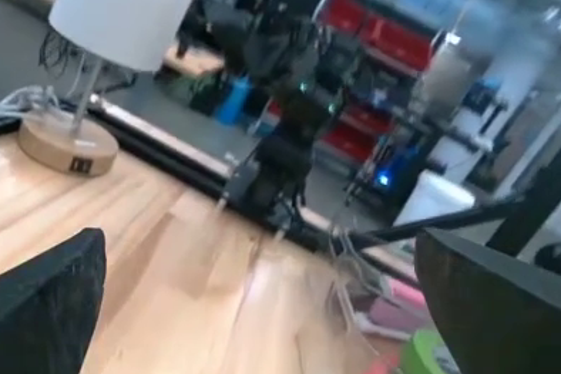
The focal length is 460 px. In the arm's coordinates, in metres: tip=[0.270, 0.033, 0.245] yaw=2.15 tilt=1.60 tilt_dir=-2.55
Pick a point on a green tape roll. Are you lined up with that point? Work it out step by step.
Green tape roll: at (430, 371)
Going straight down, the gripper lands: below the image
Offset right in the image ≈ 0.299 m
Offset up in the image ≈ 0.273 m
Image right, in the arm's axes = (cos(yaw), sin(yaw)) = (cos(2.15), sin(2.15)) = (-0.547, 0.837)
Image up, in the arm's axes = (-sin(yaw), cos(yaw)) = (-0.837, -0.547)
Move = offset right × image right + offset up × image up = 0.299 × (-0.547, 0.837) + 0.273 × (-0.837, -0.547) = (-0.392, 0.101) m
New position = tip + move = (0.270, 0.033) + (-0.392, 0.101) = (-0.122, 0.134) m
Distance to move = √((-0.392)² + 0.101²) = 0.405 m
Lined up (within 0.02 m)? 0.405 ≥ 0.02, so no
